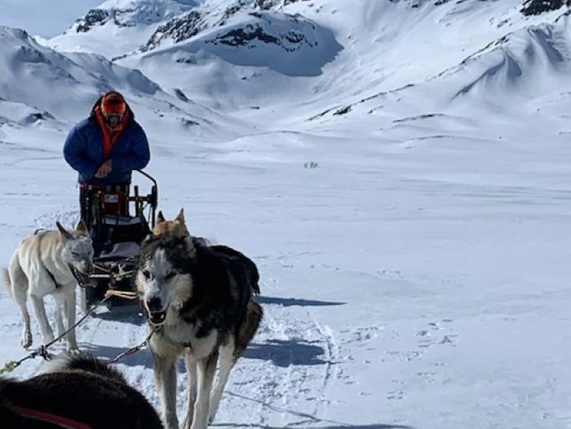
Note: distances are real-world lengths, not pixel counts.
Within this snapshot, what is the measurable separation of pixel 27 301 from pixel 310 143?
4362 cm

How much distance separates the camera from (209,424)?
212 inches

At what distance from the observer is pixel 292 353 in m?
7.04

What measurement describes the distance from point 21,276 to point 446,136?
4922 cm

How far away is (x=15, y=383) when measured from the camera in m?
2.71

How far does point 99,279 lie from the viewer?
7457 millimetres

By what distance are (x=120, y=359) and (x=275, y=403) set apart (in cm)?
181

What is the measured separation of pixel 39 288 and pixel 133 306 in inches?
55.6

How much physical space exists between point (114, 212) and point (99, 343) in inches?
59.4

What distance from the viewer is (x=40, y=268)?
7.04m

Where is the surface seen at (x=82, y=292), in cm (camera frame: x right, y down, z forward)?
(-202, 78, 858)

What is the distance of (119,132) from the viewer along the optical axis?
8.28m

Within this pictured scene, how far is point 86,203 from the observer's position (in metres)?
8.37

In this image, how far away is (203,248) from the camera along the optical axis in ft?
17.1

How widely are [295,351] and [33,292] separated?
221cm

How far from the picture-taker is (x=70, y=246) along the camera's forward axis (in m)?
6.94

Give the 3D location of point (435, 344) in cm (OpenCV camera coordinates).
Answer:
(121, 106, 730)

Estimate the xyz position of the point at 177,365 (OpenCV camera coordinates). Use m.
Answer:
(-0.83, 1.15, 6.62)
